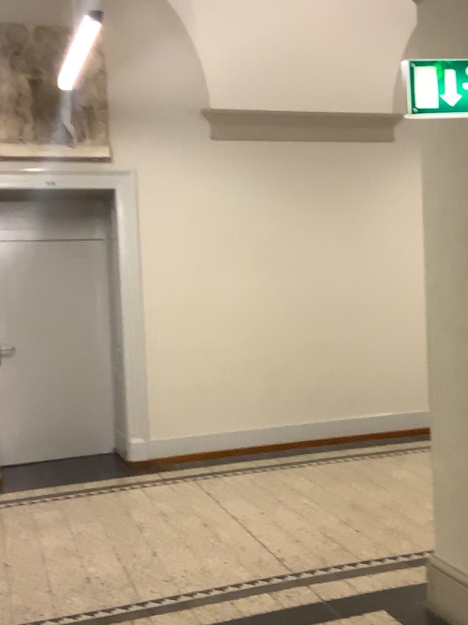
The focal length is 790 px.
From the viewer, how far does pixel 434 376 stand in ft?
11.8

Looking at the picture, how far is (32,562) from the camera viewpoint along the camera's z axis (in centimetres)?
437

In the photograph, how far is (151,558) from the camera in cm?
437

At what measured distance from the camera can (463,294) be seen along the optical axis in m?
3.31

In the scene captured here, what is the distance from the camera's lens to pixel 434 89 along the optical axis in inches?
112

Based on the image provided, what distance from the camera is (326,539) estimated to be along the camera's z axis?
14.9 ft

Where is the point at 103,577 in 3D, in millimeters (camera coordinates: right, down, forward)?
(-678, 1375, 4152)

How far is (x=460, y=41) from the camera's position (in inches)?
128

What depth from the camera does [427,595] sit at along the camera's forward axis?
3809 millimetres

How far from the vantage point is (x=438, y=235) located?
3.52 meters
